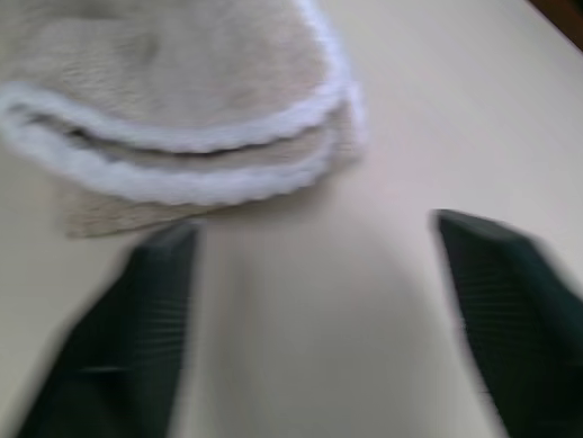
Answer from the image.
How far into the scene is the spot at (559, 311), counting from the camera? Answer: 6.6cm
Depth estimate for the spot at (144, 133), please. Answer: 12.6cm
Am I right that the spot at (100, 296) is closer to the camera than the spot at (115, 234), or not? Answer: Yep
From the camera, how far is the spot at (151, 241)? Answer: 8.2cm
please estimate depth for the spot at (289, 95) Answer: 14.4cm
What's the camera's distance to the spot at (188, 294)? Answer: 8.8cm
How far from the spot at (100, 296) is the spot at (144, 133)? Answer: 6.9cm
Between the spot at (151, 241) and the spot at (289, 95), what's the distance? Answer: 8.1cm
